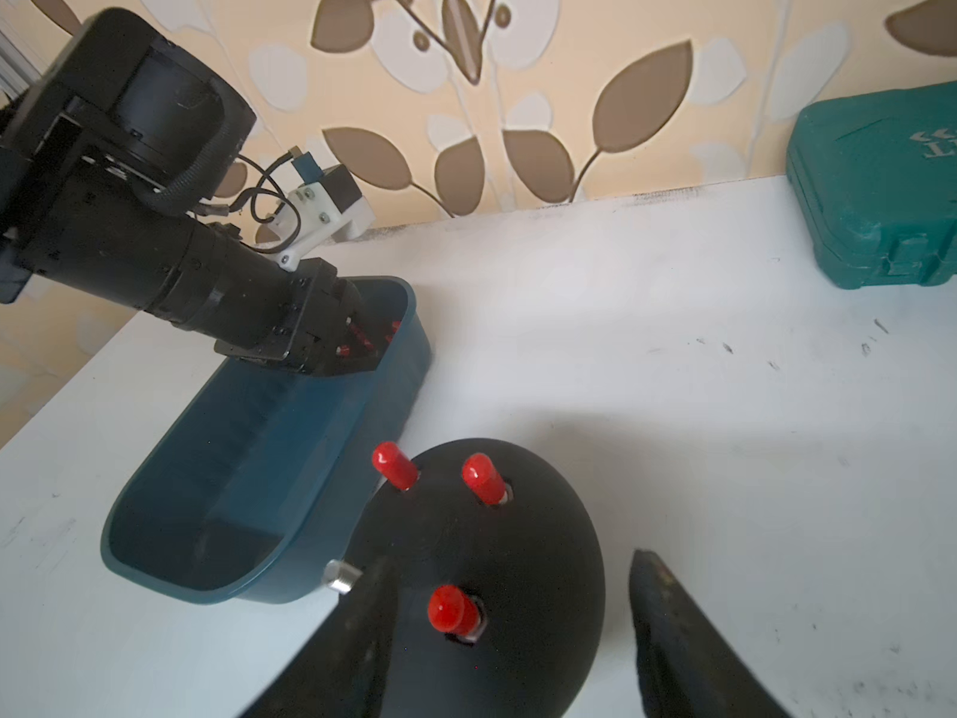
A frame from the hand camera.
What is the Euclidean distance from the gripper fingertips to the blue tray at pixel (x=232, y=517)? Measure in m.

0.341

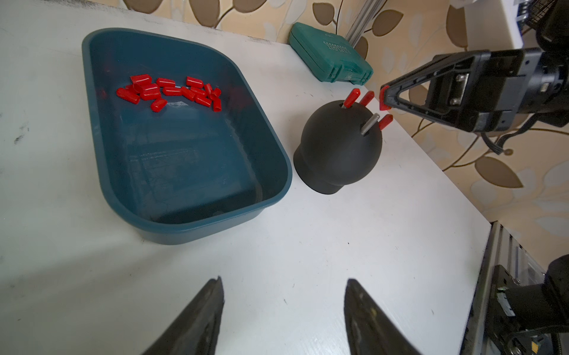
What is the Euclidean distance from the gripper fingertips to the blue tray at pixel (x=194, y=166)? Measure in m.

0.197

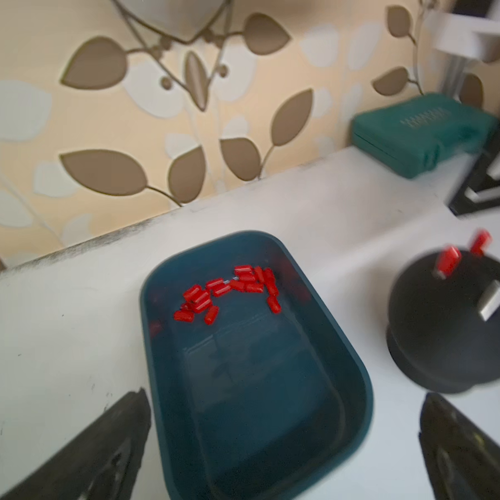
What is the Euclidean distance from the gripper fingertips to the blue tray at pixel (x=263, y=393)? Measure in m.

0.206

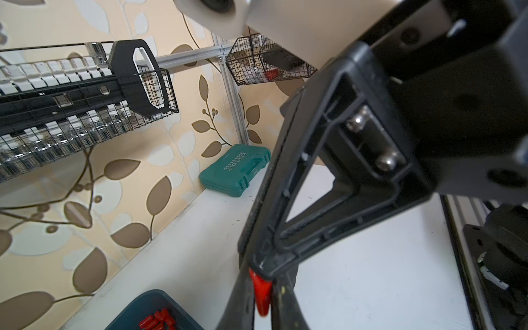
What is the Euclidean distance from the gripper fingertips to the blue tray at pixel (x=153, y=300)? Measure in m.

0.399

